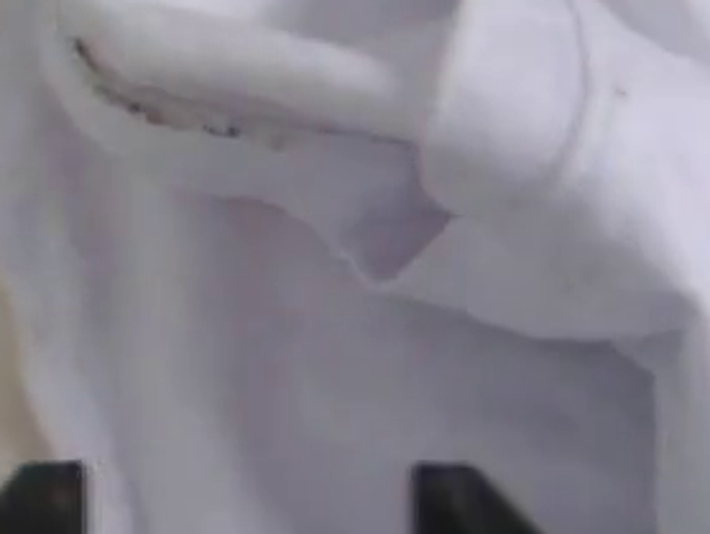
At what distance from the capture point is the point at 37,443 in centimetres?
25.2

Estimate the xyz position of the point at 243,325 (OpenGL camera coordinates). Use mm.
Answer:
(-22, -12, -247)

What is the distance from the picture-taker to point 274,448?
24.0 centimetres

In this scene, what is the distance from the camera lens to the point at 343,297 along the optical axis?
0.799 feet

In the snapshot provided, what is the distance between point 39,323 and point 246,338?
0.151 feet

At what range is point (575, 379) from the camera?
230 millimetres

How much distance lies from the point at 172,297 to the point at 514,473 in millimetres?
75

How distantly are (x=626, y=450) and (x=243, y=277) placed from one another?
0.258 ft

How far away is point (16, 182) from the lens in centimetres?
26.7

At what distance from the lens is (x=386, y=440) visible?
235 mm

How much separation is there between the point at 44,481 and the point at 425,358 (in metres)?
0.135

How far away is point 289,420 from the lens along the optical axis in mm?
241

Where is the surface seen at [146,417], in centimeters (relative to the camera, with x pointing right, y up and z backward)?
(-4.1, -3.0, -24.8)

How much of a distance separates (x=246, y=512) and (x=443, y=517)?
13.7 cm

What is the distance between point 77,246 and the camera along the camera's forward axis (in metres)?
0.261

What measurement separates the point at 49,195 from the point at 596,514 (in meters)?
0.128

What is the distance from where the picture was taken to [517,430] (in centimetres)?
23.0

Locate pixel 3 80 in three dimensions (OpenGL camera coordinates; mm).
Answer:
(-78, 42, -274)
